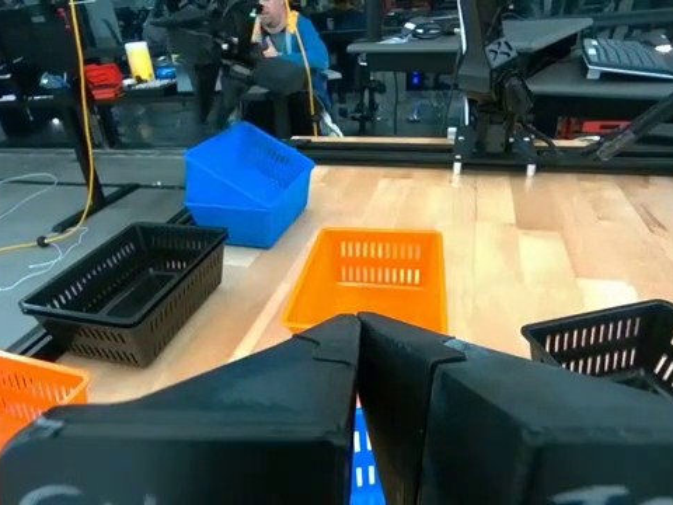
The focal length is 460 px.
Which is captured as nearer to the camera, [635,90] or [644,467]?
[644,467]

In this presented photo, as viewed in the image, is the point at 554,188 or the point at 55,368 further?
the point at 554,188

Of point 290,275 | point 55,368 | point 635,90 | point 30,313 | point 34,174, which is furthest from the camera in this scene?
point 34,174

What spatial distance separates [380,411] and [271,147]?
57.5 centimetres

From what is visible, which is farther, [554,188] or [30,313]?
[554,188]

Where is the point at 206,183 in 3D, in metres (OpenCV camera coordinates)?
(-0.154, -0.082, 0.530)

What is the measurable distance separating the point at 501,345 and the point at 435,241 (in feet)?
0.358

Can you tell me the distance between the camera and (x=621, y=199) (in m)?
0.631

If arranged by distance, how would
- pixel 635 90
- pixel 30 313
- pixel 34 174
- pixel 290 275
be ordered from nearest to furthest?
1. pixel 30 313
2. pixel 290 275
3. pixel 635 90
4. pixel 34 174

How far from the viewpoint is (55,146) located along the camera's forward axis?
143.66 inches

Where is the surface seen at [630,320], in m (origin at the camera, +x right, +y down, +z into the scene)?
(0.206, 0.048, 0.326)

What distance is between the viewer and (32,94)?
1922 millimetres

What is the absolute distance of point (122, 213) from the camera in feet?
8.012

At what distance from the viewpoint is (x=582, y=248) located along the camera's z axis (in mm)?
515

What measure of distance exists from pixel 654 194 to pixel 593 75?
390 mm

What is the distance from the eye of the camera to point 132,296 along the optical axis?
1.486ft

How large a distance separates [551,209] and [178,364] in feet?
1.658

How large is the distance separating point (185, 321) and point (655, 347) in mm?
375

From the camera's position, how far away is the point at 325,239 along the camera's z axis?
439 mm

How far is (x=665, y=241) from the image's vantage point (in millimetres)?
524

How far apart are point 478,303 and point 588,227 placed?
0.746 feet

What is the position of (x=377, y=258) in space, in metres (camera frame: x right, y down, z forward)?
(0.040, 0.006, 0.448)

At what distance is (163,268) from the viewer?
486 millimetres
